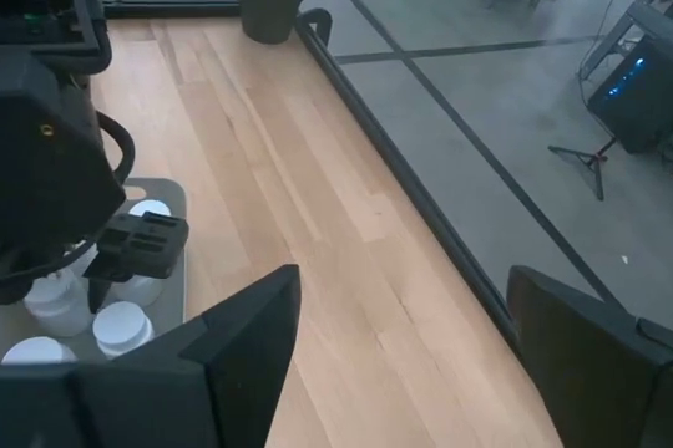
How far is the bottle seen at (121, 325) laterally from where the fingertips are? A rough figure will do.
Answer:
21 centimeters to the left
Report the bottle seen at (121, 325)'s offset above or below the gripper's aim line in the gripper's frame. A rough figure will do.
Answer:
14 centimeters down
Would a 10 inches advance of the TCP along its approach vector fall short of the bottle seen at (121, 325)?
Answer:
No
